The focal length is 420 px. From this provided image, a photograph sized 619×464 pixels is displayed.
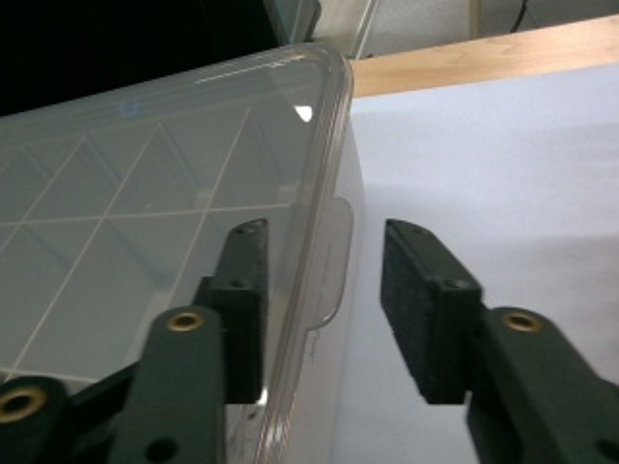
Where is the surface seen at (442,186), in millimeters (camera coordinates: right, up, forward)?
(72, 25, 231)

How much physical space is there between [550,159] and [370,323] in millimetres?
129

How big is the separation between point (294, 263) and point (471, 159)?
17.4 centimetres

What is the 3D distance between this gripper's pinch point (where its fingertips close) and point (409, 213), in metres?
0.12

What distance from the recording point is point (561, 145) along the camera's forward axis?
0.23m

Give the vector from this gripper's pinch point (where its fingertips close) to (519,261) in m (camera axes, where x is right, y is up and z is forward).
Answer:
(0.089, -0.007, 0.078)

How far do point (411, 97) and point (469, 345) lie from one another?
0.807ft

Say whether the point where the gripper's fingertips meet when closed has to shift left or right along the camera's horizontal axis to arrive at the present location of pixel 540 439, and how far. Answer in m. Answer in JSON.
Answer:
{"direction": "right", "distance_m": 0.023}

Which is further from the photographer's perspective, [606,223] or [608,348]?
[606,223]

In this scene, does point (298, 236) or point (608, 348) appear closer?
point (298, 236)

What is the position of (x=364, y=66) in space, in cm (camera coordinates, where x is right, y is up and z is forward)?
(4.8, 14.4, 36.8)

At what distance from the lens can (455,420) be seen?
0.16 meters

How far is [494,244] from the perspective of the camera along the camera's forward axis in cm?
20.0

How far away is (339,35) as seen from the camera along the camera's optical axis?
1.77 m

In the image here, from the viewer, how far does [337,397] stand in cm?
17.1

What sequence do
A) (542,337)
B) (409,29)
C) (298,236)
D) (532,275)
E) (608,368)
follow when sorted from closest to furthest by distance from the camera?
(542,337) < (298,236) < (608,368) < (532,275) < (409,29)

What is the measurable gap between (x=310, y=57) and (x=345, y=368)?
0.14 meters

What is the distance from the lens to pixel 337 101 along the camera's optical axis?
15.3 centimetres

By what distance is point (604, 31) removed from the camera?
0.987 ft

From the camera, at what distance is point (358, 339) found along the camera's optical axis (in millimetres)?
188

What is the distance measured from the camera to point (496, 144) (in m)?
0.24

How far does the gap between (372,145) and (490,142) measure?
0.07 m

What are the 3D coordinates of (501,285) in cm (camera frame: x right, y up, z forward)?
(8.4, -2.3, 18.6)

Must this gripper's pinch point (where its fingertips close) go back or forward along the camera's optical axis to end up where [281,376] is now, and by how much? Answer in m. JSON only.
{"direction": "back", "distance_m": 0.027}

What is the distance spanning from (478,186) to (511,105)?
6.9cm

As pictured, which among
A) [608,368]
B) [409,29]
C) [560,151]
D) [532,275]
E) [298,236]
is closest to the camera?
[298,236]

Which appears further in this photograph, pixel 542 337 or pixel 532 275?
pixel 532 275
